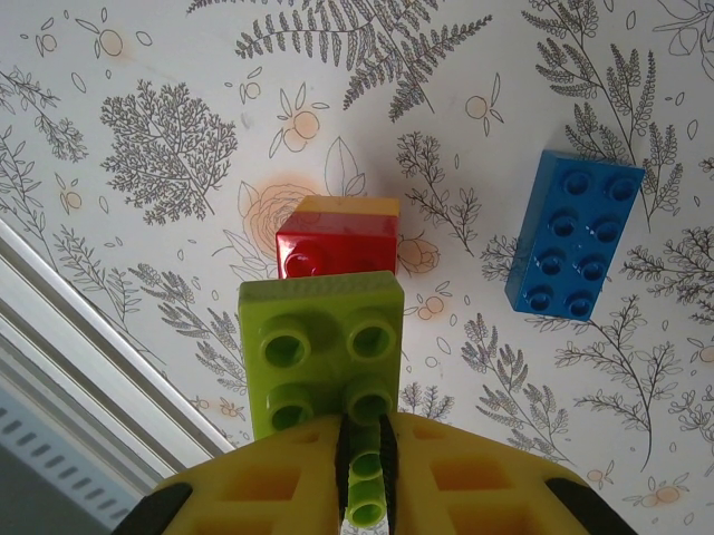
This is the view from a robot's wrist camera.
Is the strip of image to the left of the blue brick at pixel <581, 201> wider than the strip to its right? Return JSON.
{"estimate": "yes"}
Applying a synthetic depth-of-field filter focused right near the lens, which would lose more detail, the blue brick at pixel <581, 201> or the green square brick at pixel <320, 337>? Return JSON.
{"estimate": "the blue brick"}
Does a push to the right in the image carry the green square brick at pixel <320, 337> away from or toward the blue brick at pixel <581, 201>? Return JSON.
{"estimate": "toward"}
